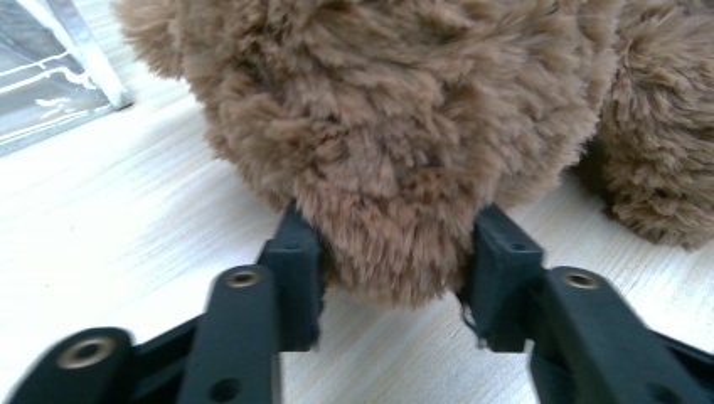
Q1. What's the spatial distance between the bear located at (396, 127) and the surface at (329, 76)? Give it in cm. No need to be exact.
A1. 2 centimetres

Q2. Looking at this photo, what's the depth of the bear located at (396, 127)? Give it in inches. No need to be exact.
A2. 3 inches

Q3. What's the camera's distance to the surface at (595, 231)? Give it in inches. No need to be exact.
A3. 6 inches

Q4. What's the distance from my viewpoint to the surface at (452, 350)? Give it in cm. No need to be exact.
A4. 13 centimetres

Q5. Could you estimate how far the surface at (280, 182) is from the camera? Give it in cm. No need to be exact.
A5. 9 centimetres

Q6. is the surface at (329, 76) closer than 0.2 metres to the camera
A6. Yep

